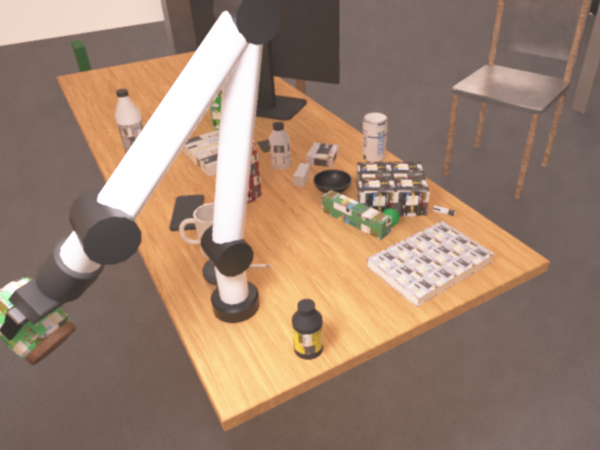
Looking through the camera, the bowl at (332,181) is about 1.4 m away.
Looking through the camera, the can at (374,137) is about 1.4 m away.
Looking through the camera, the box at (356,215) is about 1.2 m away.
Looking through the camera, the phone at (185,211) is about 1.3 m away.
